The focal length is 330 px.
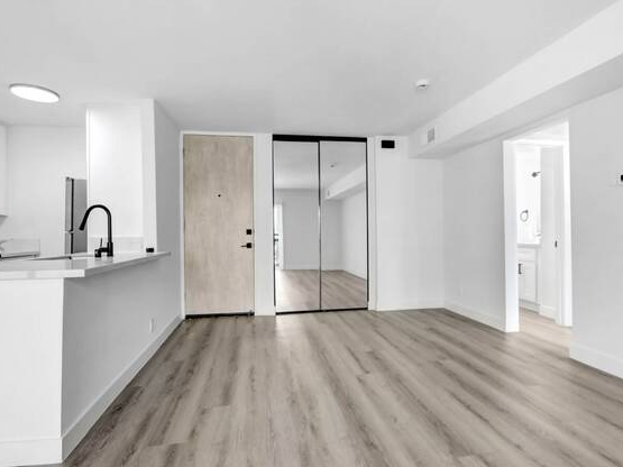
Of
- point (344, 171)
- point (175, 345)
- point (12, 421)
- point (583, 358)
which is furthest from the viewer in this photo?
point (344, 171)

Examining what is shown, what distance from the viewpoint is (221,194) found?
4590 mm

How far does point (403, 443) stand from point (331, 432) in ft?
1.30

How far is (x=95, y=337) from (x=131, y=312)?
64 cm

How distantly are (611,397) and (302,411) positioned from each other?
2089mm

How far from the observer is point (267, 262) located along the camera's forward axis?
4.60m

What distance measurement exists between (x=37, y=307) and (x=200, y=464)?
112 cm

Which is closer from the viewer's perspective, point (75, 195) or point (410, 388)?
point (410, 388)

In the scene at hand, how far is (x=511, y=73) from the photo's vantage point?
279cm

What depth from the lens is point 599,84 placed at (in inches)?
94.5

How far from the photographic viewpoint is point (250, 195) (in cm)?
463

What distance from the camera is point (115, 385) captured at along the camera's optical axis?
7.56 ft

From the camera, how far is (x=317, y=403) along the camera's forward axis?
2.20m

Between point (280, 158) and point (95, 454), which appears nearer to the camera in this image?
point (95, 454)

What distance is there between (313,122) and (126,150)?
7.02ft

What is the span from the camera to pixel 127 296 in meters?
2.59

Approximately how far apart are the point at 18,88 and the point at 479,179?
495 centimetres

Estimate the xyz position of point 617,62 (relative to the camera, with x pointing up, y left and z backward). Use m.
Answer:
(1.09, -1.94, -2.05)

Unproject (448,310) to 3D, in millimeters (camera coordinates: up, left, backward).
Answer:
(-1119, -1998, -4763)

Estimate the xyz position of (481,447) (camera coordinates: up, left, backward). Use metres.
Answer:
(-1.12, -0.89, -1.71)

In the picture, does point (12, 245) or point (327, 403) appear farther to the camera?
point (12, 245)

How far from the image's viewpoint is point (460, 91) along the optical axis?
10.6 feet

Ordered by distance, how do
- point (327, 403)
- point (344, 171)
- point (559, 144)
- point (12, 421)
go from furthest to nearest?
point (344, 171)
point (559, 144)
point (327, 403)
point (12, 421)
